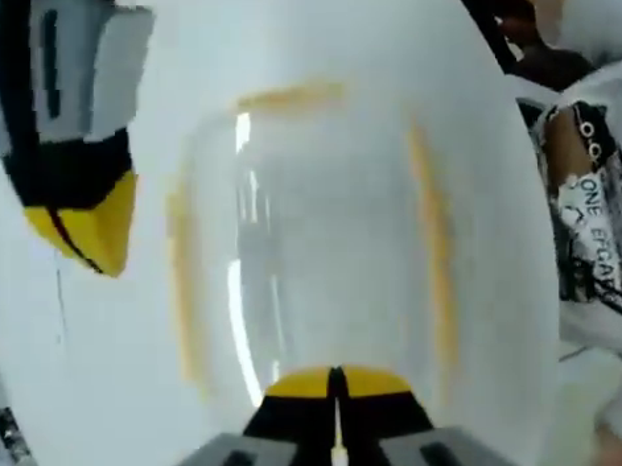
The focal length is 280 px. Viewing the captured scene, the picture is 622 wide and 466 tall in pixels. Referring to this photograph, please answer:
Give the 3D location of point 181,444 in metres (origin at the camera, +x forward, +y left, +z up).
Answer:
(0.199, 0.138, -0.212)

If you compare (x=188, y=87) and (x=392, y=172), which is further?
(x=188, y=87)

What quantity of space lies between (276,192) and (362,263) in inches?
3.43

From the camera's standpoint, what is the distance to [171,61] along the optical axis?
27.1cm

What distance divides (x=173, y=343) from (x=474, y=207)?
0.28 metres

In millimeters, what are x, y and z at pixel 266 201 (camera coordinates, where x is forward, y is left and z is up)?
(220, 36, 25)

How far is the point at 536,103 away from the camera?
13.82 inches

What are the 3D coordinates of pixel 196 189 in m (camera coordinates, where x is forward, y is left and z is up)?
(0.232, 0.103, 0.039)

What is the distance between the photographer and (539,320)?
6.71 inches

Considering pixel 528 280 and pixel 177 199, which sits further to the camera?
pixel 177 199

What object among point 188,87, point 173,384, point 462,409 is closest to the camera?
point 462,409

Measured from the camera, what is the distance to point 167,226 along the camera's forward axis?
9.11 inches

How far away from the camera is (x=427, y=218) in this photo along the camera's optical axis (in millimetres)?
199

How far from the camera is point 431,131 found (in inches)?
8.22

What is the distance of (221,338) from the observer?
20.9 centimetres

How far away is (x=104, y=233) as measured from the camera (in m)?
0.07

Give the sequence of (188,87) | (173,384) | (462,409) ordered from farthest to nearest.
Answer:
(188,87) → (173,384) → (462,409)

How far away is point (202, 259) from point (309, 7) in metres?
0.31

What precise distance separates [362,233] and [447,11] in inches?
11.90

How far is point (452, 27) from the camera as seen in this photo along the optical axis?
0.22 meters

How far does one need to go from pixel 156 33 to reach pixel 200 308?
0.40 metres

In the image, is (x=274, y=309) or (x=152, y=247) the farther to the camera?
(x=152, y=247)

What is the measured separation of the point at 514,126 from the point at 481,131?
0.04m
